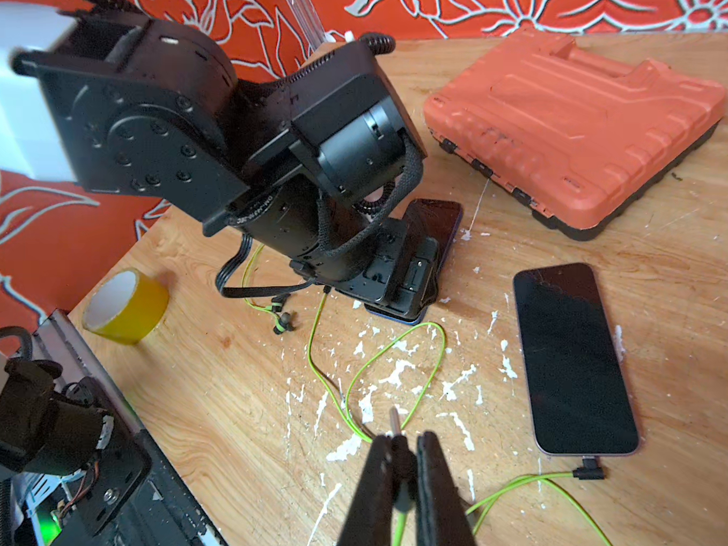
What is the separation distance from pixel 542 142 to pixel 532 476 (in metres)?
0.278

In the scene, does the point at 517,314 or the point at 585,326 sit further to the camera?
the point at 517,314

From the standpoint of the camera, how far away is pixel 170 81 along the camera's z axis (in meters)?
0.166

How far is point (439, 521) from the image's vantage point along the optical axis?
68mm

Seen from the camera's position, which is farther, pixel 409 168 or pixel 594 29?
pixel 594 29

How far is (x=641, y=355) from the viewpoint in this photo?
0.265 meters

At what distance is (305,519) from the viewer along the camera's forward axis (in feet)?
1.064

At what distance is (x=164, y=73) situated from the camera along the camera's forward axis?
0.549 ft

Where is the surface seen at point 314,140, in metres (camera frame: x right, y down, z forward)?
(-0.026, -0.069, 0.200)

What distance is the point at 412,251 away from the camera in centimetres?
32.4

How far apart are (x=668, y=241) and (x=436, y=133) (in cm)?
27.7

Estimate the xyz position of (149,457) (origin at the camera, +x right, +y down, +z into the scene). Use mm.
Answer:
(-227, 183, 433)

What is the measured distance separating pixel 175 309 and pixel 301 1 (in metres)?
0.660

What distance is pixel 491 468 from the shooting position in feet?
0.913

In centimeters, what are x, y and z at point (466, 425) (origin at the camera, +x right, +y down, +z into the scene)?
(8.7, 11.8, 30.1)

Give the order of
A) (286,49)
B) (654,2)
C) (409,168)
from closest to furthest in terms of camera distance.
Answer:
(409,168) < (654,2) < (286,49)

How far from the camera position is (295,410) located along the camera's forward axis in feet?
1.248

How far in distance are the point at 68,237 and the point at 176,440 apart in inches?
16.98

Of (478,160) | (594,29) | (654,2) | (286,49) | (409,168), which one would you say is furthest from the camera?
(286,49)

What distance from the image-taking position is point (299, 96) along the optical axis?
19.6cm

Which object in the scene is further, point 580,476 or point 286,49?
point 286,49

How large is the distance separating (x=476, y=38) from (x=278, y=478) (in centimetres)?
64.6

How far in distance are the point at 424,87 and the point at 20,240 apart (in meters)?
0.666
